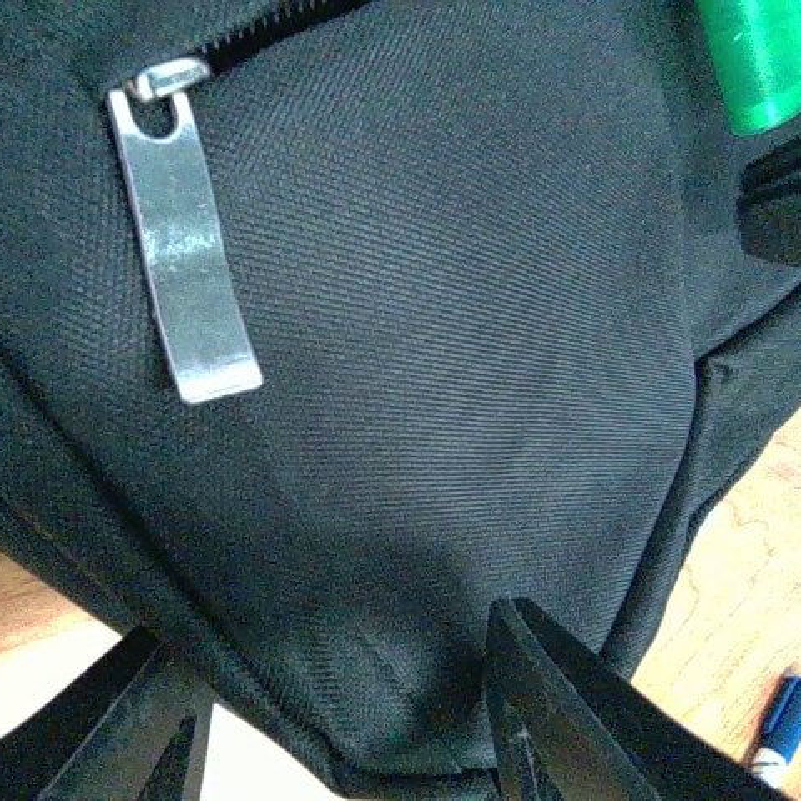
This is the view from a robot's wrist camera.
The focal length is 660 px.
Question: Which way is the green-capped marker from the fingertips, left or right, and how far?
Answer: right: 79 millimetres

Question: find the forward offset of the green-capped marker from the fingertips along the tool axis
Answer: about 70 millimetres

